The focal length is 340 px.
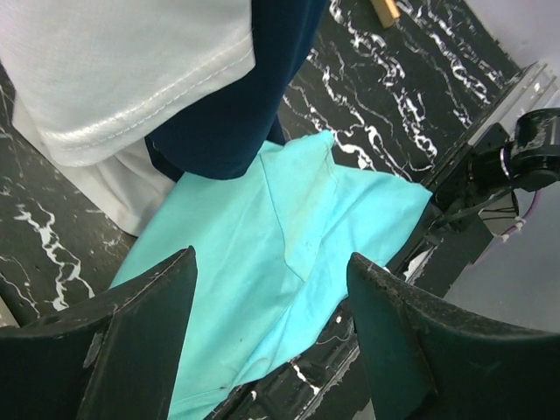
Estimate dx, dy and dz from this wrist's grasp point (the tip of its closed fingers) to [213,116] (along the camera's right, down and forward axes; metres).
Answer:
(-0.032, -0.072, 0.041)

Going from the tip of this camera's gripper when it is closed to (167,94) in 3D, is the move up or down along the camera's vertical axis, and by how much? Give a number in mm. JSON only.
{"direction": "up", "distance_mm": 60}

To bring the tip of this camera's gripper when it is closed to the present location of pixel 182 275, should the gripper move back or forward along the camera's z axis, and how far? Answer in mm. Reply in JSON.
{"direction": "back", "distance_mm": 22}

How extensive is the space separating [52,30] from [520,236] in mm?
636

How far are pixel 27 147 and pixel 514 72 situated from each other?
741 millimetres

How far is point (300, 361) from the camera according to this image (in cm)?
39.0

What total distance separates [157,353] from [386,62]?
0.521m

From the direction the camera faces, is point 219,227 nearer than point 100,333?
No

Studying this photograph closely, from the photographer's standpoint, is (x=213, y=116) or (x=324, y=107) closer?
(x=213, y=116)

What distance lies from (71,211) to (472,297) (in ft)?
1.710

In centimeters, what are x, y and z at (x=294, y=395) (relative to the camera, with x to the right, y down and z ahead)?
(2.3, 20.6, 38.2)

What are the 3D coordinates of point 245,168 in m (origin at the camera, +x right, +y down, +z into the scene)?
(-0.021, -0.033, 0.262)

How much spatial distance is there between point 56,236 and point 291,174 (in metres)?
0.237

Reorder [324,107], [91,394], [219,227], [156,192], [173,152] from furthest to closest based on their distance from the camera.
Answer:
1. [324,107]
2. [156,192]
3. [219,227]
4. [173,152]
5. [91,394]

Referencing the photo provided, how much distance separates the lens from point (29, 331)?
0.186 feet

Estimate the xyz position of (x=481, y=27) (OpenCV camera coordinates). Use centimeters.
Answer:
(36.1, -32.0, 58.7)

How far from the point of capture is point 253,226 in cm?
31.4

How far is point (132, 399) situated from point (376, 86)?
50.0cm

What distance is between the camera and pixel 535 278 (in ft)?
1.736

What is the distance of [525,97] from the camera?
1.943ft

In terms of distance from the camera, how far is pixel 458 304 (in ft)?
1.553

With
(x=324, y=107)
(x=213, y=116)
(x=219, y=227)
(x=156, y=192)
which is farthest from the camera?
(x=324, y=107)

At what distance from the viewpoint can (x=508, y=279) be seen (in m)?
0.512

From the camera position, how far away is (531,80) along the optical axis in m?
0.605

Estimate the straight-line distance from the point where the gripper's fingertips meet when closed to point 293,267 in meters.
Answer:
0.213

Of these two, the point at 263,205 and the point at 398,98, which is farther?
the point at 398,98

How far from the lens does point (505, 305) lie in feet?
1.643
